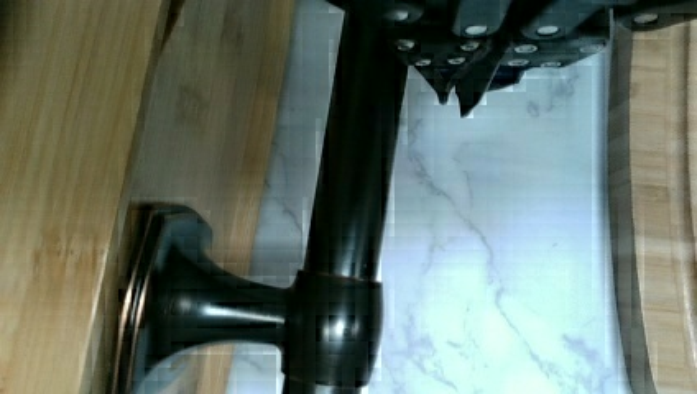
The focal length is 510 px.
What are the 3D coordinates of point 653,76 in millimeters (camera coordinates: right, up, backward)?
(130, 51, -223)

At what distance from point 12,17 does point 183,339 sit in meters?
0.079

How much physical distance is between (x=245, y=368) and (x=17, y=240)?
153 mm

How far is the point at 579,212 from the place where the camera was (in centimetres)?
24.0

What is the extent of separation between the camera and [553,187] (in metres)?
0.242

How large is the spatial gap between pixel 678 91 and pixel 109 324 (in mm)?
237

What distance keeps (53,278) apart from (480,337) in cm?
18.5

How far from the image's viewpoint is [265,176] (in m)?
0.245

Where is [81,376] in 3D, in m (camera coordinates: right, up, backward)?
(-0.052, -0.035, -0.096)

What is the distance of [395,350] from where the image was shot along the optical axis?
233mm

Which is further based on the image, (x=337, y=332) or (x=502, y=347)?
(x=502, y=347)

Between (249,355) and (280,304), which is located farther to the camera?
(249,355)

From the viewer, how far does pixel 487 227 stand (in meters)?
0.240

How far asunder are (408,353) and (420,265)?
0.041m

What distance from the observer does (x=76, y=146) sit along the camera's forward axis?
10.1 centimetres

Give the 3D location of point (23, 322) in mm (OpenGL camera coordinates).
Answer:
(-64, -25, -97)

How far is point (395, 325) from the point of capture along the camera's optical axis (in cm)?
23.5

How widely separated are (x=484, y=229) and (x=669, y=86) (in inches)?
4.00

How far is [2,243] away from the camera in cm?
9.9

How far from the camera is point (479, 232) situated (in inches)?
9.46
